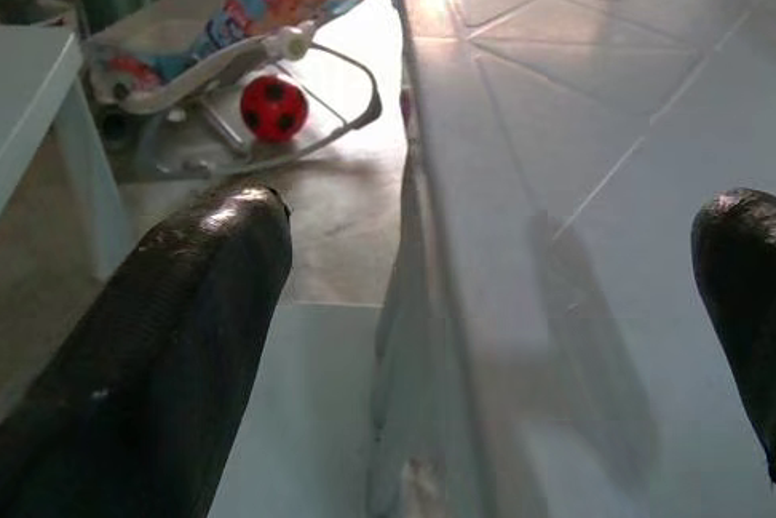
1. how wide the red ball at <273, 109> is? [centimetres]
That'd be about 14.2 centimetres.
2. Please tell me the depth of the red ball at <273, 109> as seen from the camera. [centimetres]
The depth is 134.8 centimetres.
